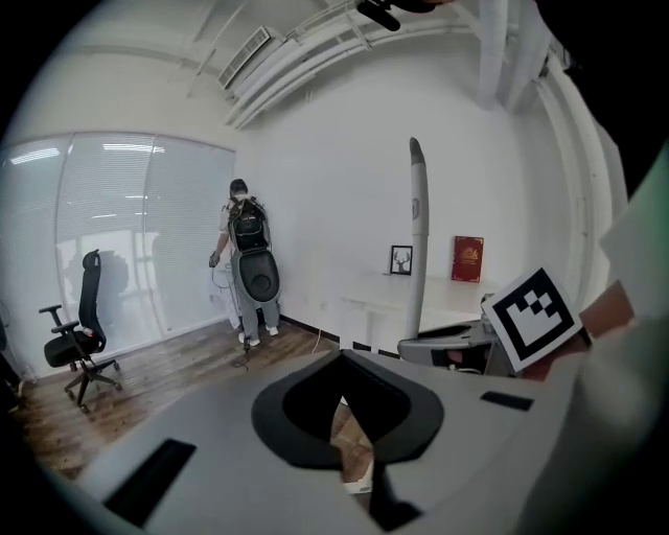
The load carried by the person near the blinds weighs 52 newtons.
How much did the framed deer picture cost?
I can't tell from the photo.
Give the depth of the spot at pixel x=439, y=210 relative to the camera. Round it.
~0.9m
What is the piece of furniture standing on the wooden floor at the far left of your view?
It is a black office chair with armrests and a wheeled base.
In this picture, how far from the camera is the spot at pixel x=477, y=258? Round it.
~0.8m
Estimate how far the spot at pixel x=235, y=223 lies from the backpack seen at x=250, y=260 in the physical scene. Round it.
~0.4m
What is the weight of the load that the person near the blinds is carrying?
The load weighs 52 newtons.
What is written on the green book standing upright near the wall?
The upright book-like item near the wall is red, not green.
